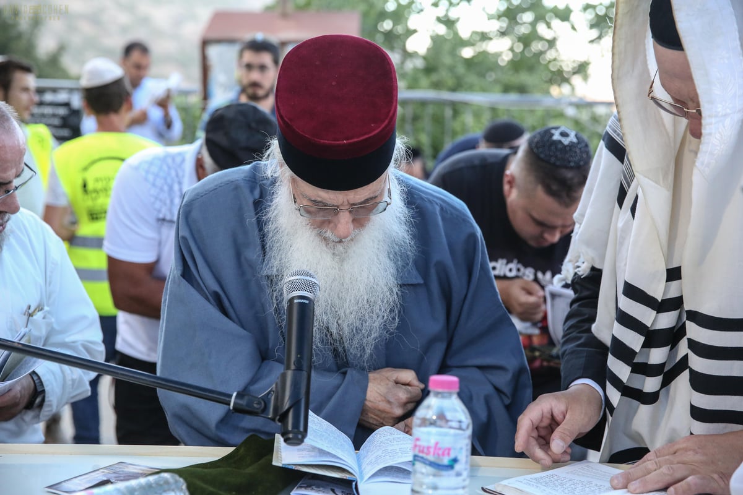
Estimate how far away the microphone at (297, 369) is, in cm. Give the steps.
Edge pixels: (301, 270), (292, 445)
Actual span parallel to the image plane ≈ 36.9 cm
Span in the image = √((301 - 292)² + (445 - 270)²) = 175 px
Focal length ≈ 750 px
Depth = focal length · actual span / span in the image = 750 · 36.9 / 175 = 158.1 cm
